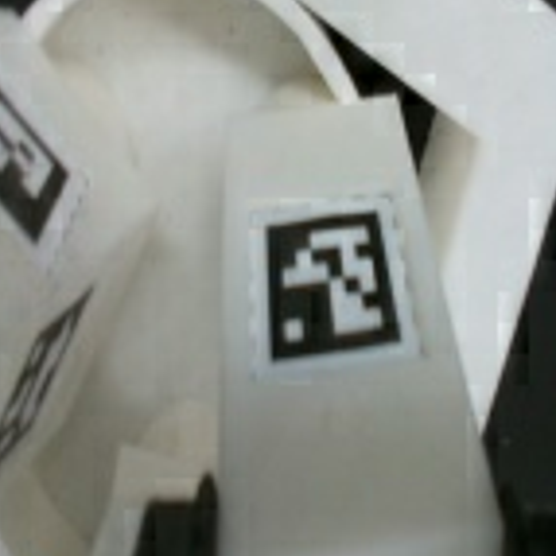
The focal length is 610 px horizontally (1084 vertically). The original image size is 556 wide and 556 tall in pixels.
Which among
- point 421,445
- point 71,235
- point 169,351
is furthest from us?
point 169,351

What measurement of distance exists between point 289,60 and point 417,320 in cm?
7.5

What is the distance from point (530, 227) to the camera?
136 mm

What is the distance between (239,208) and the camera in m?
0.10

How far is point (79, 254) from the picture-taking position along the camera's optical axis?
10.0 centimetres

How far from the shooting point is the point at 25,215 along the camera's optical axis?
0.09 m

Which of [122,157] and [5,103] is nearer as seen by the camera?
[5,103]

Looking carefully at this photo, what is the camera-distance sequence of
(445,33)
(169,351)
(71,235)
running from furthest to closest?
(169,351)
(445,33)
(71,235)

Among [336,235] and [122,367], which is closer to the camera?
[336,235]

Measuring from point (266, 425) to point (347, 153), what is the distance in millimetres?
35

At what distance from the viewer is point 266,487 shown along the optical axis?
0.247 ft

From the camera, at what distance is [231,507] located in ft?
0.24

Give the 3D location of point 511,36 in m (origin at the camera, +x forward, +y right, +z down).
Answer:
(0.128, 0.050, -0.029)

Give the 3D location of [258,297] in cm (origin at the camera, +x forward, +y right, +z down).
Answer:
(9.0, -0.3, 0.2)

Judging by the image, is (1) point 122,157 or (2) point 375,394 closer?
(2) point 375,394

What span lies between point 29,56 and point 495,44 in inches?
3.74

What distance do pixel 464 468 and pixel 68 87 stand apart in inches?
3.67

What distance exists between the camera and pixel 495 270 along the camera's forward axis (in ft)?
0.45

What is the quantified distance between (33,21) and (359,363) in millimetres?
83

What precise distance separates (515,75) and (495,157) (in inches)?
0.42

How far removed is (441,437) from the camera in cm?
7.5

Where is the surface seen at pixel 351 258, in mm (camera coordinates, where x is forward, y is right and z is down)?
(91, 11, -2)

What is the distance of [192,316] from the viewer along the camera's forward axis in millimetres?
162
